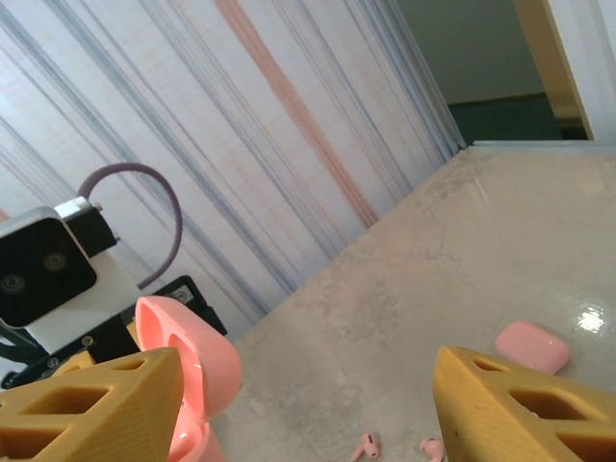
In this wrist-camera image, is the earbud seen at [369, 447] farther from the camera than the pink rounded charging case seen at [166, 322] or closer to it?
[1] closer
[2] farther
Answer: [2]
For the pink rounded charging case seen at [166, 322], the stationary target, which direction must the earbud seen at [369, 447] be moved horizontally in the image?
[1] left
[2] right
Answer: [1]
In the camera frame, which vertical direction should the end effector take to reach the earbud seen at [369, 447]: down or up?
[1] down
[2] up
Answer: [1]
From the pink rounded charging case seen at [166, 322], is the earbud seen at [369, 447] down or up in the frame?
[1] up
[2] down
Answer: [2]
